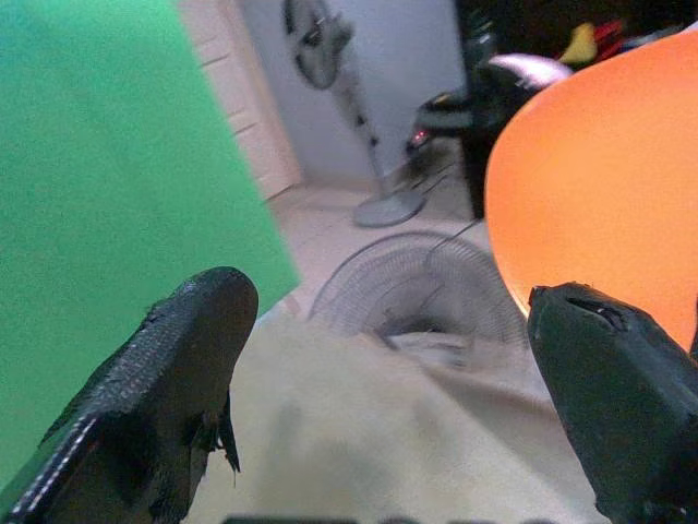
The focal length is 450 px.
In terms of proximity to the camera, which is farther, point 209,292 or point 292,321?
point 292,321

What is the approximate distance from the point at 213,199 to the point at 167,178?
0.130 feet

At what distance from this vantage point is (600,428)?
0.07 metres

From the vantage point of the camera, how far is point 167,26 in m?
0.31

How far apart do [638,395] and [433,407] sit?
218 millimetres

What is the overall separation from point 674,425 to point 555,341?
0.03 metres

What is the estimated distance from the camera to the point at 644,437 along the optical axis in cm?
6.3

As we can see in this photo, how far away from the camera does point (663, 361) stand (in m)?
0.06

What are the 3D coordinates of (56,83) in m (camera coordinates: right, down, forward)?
(-0.187, -0.114, 0.279)

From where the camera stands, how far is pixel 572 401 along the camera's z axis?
0.08 m

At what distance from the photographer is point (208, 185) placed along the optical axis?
0.36 m

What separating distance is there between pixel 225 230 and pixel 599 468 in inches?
13.45

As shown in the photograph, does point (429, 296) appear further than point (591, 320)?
Yes

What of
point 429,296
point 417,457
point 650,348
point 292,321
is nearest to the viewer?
point 650,348

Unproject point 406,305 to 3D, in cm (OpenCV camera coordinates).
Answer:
(10.2, 7.8, 87.5)

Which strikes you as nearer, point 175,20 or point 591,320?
point 591,320

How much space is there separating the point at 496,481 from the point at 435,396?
2.55 inches

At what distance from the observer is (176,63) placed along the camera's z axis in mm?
321

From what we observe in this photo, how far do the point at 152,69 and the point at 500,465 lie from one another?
333 millimetres

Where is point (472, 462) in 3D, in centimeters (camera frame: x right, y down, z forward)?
(6.2, 10.2, 23.3)

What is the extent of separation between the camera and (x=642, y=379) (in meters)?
0.06

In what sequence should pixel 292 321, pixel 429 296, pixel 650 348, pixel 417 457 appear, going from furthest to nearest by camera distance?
pixel 429 296 > pixel 292 321 > pixel 417 457 > pixel 650 348

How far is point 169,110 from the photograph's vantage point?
0.33 metres
